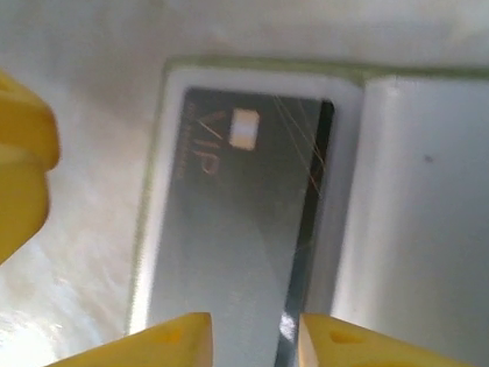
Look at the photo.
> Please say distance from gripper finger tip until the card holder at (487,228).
About 58 millimeters.
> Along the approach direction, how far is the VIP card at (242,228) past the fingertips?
About 45 millimeters.
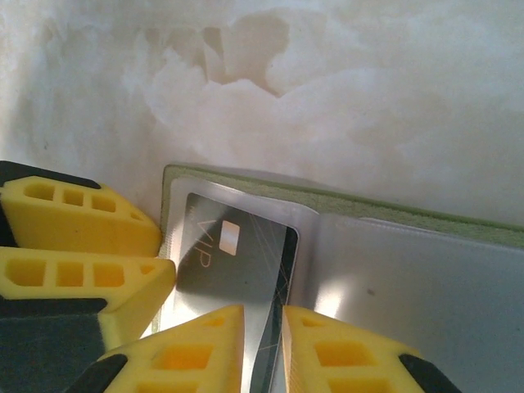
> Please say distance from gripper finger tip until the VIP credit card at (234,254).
About 34 millimeters.
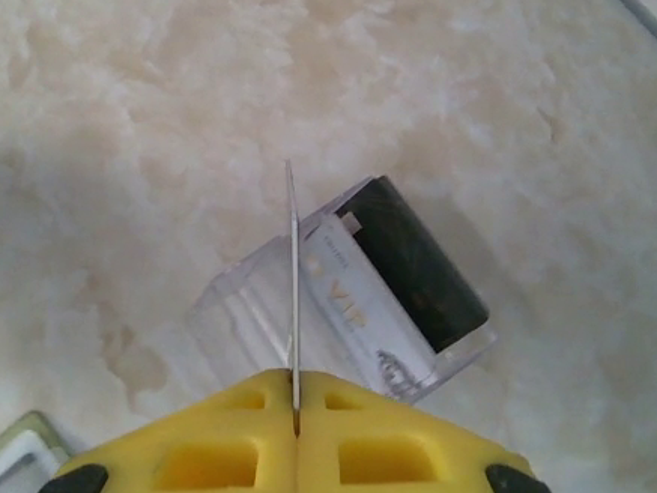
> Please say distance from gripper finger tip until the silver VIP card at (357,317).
About 204 millimeters.
